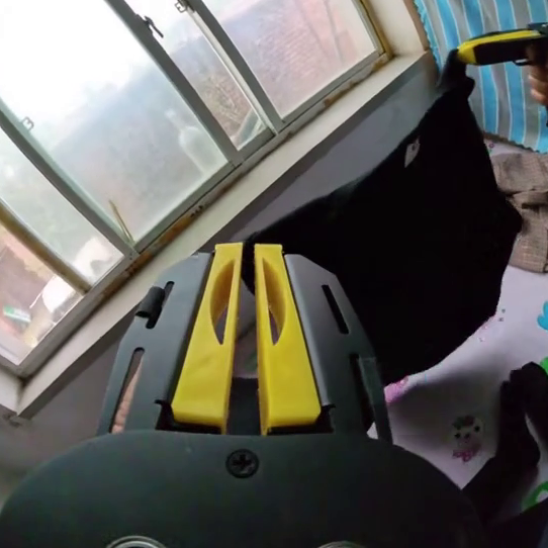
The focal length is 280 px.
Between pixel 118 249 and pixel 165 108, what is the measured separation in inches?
21.38

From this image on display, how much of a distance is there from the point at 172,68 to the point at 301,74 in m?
0.56

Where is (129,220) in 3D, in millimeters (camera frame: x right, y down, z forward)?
(-539, -196, 965)

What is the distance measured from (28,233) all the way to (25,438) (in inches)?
38.84

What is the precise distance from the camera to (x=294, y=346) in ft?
0.27

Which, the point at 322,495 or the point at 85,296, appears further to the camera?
the point at 85,296

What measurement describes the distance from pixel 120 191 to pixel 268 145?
0.59 m

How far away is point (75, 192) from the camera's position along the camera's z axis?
768mm

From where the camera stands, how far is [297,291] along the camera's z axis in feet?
0.33

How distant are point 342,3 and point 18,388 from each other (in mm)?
2369

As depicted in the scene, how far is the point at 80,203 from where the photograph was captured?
2.604 ft

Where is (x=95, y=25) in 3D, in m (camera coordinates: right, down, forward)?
(-0.562, -0.815, 0.582)

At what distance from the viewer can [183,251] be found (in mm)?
916

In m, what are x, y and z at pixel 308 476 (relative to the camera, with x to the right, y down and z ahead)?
(0.008, 0.040, 0.049)

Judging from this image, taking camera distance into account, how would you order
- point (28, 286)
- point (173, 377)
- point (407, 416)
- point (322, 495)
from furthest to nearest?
1. point (28, 286)
2. point (407, 416)
3. point (173, 377)
4. point (322, 495)

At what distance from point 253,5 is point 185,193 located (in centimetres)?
82.0

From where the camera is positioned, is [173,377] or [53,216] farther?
[53,216]

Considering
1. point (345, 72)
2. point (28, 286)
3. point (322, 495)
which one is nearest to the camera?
point (322, 495)

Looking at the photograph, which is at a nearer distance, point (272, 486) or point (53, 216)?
point (272, 486)

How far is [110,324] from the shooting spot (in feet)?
2.84

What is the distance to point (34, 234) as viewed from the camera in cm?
77.2

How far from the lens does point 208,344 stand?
0.259ft

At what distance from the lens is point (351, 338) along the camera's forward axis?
0.282 feet
